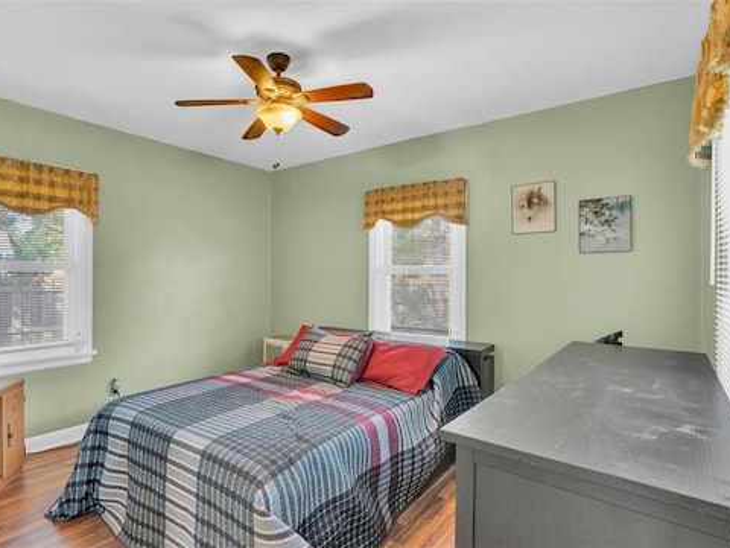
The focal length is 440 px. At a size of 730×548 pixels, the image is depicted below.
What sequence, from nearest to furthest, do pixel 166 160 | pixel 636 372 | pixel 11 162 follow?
pixel 636 372 < pixel 11 162 < pixel 166 160

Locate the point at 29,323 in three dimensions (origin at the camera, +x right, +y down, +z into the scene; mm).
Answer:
(-2406, 354, 2905)

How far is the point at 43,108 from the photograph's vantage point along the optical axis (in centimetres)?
289

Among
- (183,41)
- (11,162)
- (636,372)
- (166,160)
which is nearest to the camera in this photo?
(636,372)

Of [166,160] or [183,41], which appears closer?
[183,41]

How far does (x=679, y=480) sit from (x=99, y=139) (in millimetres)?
3841

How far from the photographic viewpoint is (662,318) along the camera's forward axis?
282 centimetres

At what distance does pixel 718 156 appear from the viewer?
200cm

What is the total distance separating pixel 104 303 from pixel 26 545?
177cm

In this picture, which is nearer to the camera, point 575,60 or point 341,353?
point 575,60

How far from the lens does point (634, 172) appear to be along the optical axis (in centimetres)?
291

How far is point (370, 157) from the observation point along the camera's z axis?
4.03 m

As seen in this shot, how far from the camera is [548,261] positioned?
3191mm

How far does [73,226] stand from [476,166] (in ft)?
10.3

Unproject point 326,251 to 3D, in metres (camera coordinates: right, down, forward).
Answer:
(-0.40, -0.22, 4.31)

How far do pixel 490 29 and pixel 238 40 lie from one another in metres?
1.23

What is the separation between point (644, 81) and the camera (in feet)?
9.15

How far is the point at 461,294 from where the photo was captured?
3.54 meters

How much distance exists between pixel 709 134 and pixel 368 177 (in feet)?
9.30

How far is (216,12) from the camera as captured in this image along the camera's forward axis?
191cm

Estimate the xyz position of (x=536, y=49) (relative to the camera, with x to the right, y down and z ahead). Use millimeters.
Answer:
(876, -1165, 2356)

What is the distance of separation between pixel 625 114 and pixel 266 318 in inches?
141

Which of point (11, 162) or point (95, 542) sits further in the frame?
point (11, 162)
